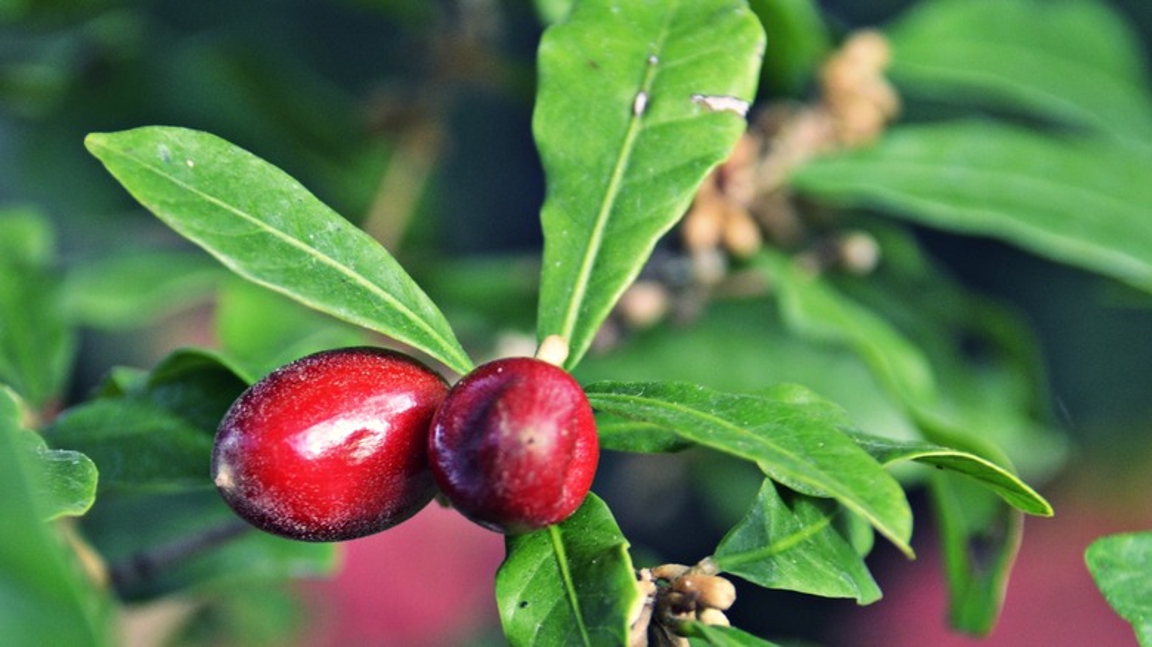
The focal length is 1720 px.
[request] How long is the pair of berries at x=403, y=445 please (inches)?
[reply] Estimated 1.5 in.
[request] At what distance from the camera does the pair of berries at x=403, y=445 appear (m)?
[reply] Roughly 0.171 m from the viewpoint.
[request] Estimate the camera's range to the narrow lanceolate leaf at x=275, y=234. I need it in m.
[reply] It's 0.174 m away.
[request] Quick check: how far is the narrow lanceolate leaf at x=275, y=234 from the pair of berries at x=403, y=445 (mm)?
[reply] About 25 mm, straight-line.
